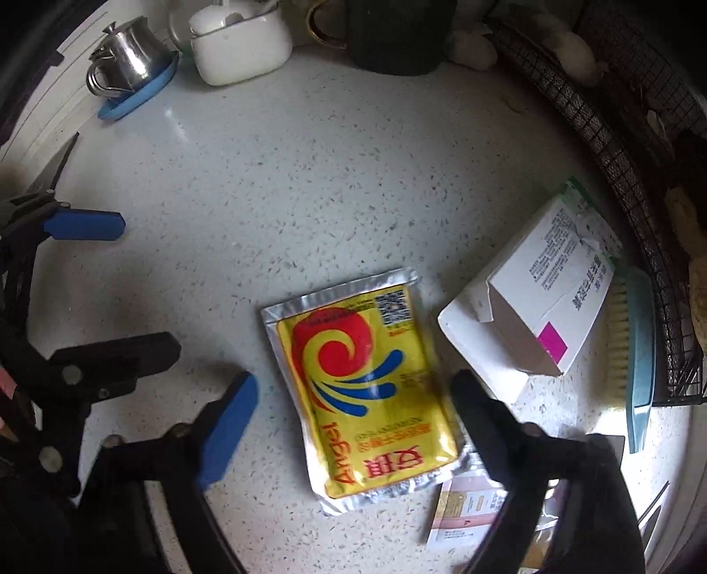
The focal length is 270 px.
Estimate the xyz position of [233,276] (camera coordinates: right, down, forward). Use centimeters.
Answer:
(-4.9, -0.9, 9.9)

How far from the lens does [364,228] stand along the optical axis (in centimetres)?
10.5

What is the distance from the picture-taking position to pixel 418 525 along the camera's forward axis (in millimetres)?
78

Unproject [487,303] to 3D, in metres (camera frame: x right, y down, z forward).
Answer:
(0.046, 0.001, 0.087)

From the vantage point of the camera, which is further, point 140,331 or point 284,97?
point 284,97

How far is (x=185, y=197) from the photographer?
108 millimetres

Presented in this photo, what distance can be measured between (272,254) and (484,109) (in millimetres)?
157

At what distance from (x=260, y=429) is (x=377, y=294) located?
0.07 meters

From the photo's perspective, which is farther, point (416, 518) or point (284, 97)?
point (284, 97)

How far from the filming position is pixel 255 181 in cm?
11.0

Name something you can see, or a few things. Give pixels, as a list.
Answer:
- yellow sachet [364, 387]

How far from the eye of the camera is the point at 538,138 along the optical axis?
0.12 meters

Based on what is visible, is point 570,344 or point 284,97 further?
point 284,97

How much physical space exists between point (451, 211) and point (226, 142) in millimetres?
122

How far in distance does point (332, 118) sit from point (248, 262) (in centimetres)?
9.0

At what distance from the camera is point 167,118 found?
12.6cm

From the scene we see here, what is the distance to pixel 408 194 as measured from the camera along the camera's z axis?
109mm

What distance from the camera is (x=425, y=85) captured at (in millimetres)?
130
